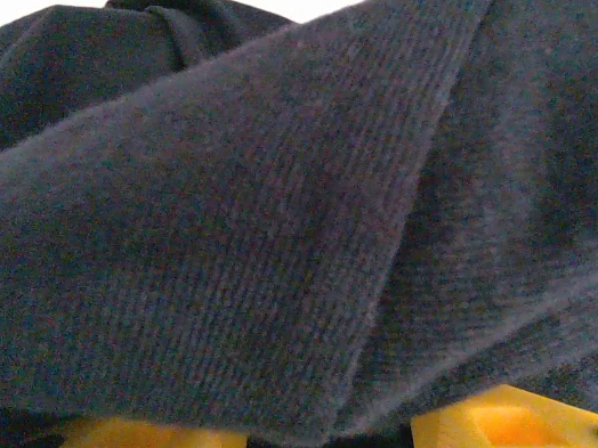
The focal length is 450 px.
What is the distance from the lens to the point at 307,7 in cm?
33.7

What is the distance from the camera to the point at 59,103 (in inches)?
7.51

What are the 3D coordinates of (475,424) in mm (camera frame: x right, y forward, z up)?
(26, 65, -30)

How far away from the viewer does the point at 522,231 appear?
0.185 ft

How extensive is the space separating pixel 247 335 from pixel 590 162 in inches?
1.96

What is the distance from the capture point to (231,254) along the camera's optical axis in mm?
57

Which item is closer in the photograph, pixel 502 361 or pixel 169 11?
pixel 502 361

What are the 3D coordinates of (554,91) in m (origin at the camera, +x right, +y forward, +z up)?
(0.034, 0.058, 0.018)

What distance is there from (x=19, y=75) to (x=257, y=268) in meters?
0.17

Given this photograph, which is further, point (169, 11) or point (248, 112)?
point (169, 11)

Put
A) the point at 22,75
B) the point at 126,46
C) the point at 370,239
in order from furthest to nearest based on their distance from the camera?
the point at 126,46 → the point at 22,75 → the point at 370,239

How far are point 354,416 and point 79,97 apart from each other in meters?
0.19

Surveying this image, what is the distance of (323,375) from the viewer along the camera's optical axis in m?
0.06

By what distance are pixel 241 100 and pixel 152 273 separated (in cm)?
2.5

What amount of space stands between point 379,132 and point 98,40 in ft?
0.64

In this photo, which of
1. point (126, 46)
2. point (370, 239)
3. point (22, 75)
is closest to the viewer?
point (370, 239)

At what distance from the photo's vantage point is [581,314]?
6.0 cm

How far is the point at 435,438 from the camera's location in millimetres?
72

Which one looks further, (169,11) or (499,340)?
(169,11)

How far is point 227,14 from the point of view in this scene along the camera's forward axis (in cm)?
24.9

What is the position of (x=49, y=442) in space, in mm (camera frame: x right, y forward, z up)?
(-35, 65, -31)

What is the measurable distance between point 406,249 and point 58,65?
0.630 feet

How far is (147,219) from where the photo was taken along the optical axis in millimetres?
57
